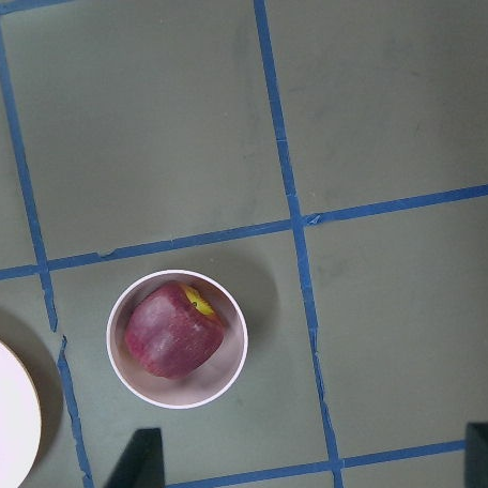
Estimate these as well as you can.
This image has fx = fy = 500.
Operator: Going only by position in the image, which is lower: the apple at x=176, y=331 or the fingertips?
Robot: the fingertips
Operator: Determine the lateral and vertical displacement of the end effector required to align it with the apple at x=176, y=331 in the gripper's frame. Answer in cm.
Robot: left 9.6 / down 2.9
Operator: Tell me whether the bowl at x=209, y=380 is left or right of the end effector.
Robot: left
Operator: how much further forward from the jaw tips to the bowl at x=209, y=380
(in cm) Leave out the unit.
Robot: 27.8
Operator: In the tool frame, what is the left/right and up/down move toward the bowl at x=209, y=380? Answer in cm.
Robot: left 7.3 / down 8.1
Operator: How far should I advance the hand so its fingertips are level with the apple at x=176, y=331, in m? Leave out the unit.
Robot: 0.251
